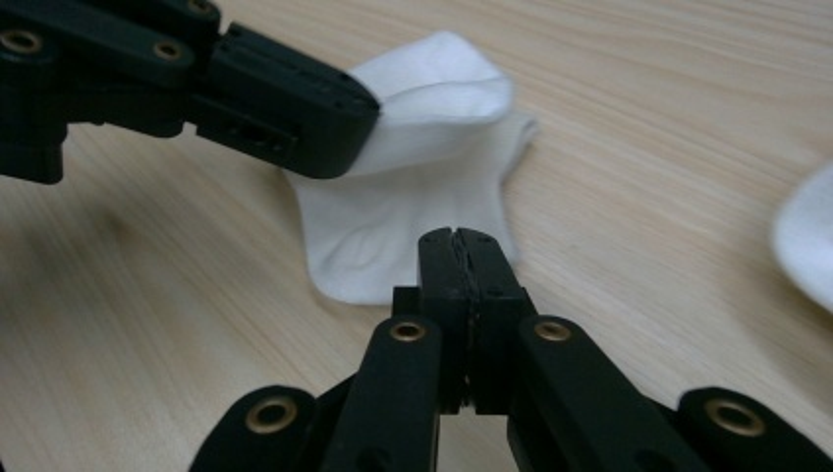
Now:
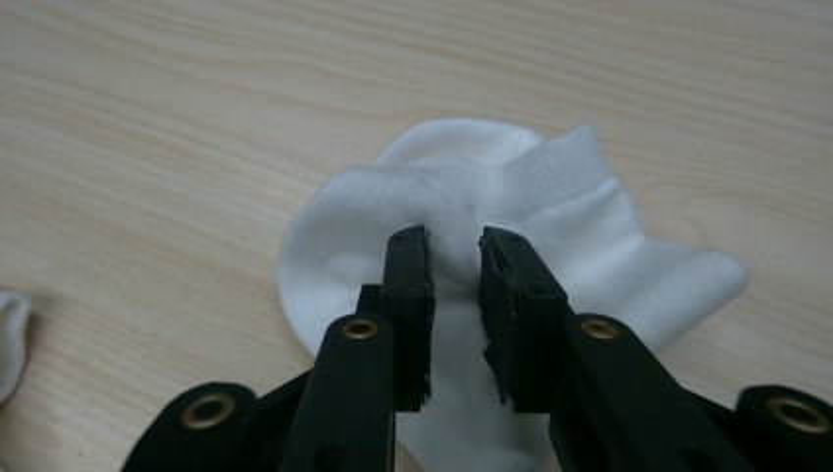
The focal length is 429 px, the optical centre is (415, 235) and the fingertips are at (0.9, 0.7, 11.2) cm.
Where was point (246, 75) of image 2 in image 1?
[628, 49]
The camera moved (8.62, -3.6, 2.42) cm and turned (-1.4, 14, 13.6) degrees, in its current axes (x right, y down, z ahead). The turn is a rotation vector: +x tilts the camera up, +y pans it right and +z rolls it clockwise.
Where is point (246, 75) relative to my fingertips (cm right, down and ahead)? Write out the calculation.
Same point in image 1: (628, 49)
Lens distortion: small
Corrected for the turn = (628, 49) rotated by (1.4, -14, -13.6) degrees = (466, 20)
Parallax in x = 466 − 246 = 220 px
Pixels from centre = 466 − 415 = 51 px
Depth = (focal length × move right − pixels from centre × move ahead) ÷ parallax = (429 × 8.62 − 51 × 2.42) ÷ 220 = (3697.98 − 123.42) ÷ 220 = 3574.56 ÷ 220 = 16.2 cm
Right of the camera = (x − centre x) × depth ÷ focal length = (246 − 415) × 16.2 ÷ 429 = -6.4 cm
Down from the camera = (y − centre y) × depth ÷ focal length = (75 − 235) × 16.2 ÷ 429 = -6.0 cm
From the fingertips = (right, down, depth) − fingertips = (-6.4, -6.0, 16.2) − (0.9, 0.7, 11.2) = (-7.3, -6.7, 5.0) cm
Between the fingers? no
